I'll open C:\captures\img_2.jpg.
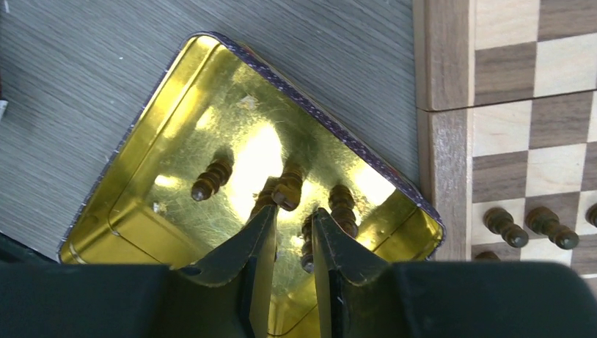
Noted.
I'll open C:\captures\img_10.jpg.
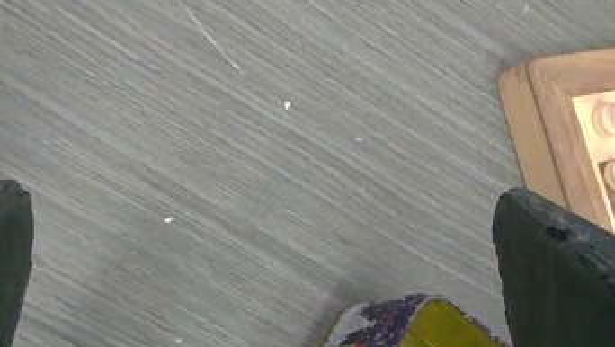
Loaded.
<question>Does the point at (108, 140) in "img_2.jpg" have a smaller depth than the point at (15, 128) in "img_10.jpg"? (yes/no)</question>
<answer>Yes</answer>
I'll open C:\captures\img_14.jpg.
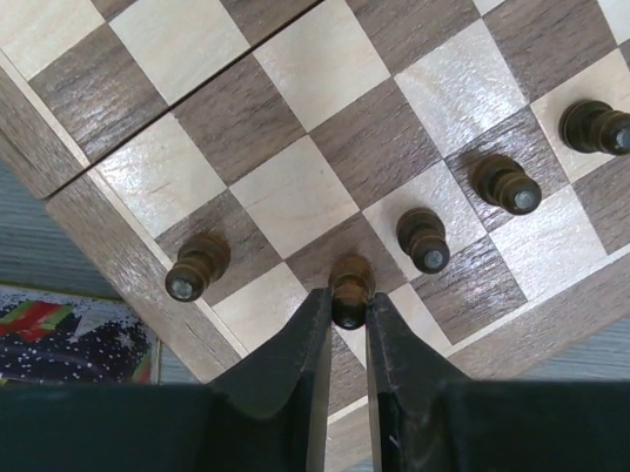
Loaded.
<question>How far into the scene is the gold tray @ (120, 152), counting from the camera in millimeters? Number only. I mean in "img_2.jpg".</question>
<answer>170</answer>
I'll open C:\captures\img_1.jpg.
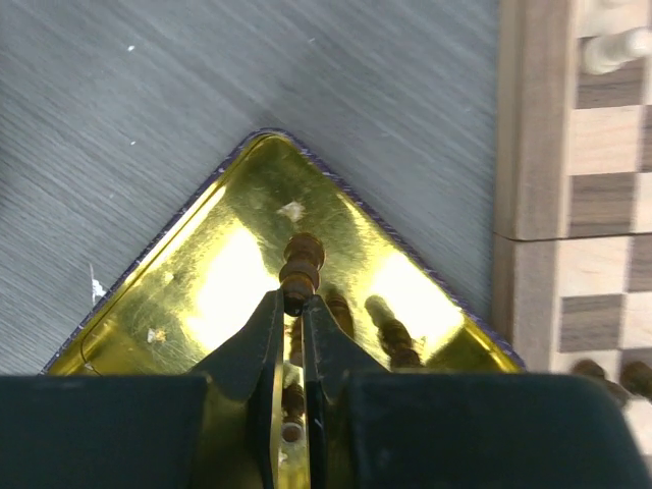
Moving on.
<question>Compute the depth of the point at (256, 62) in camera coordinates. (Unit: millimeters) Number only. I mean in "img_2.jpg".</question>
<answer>155</answer>
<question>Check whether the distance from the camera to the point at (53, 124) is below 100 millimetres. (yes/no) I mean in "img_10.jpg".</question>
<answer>No</answer>
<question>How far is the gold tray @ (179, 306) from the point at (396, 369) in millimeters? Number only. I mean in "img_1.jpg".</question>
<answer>118</answer>
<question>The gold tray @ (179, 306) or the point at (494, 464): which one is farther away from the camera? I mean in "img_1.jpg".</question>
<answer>gold tray @ (179, 306)</answer>
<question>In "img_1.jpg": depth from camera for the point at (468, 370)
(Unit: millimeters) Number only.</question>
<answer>247</answer>
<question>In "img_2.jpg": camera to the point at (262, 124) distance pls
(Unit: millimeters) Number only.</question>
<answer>206</answer>
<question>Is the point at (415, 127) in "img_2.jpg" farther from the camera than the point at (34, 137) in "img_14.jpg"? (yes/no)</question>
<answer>Yes</answer>
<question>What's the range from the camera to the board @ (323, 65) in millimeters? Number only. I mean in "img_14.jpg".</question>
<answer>150</answer>
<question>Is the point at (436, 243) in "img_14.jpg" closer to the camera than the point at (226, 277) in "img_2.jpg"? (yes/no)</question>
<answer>No</answer>
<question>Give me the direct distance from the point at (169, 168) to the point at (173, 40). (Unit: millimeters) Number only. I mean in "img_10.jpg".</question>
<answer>54</answer>
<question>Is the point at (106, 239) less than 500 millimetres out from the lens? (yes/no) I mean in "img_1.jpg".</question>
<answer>Yes</answer>
